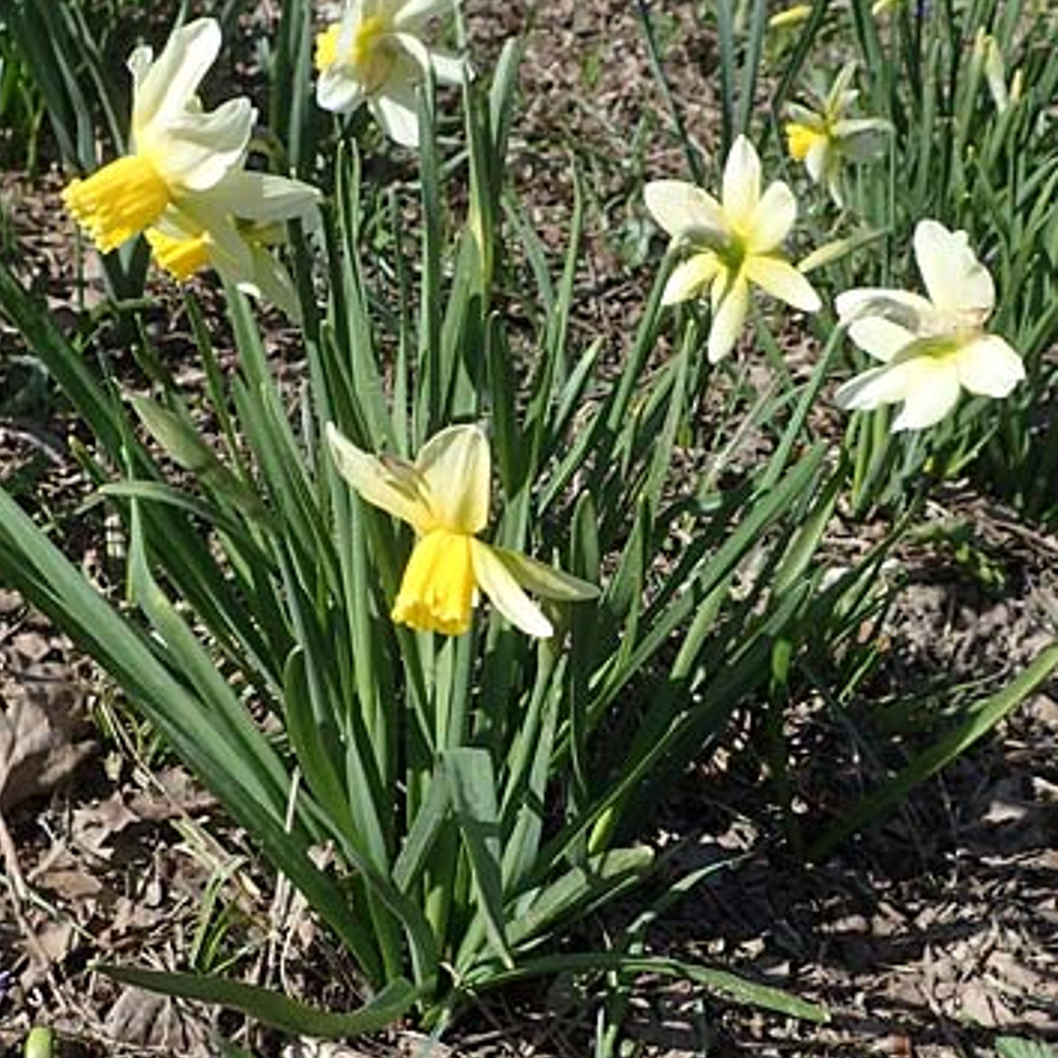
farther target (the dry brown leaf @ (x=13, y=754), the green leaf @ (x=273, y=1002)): dry brown leaf
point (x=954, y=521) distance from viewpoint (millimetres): 978
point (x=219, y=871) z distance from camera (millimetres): 770
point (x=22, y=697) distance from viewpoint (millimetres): 830
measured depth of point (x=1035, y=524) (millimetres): 988
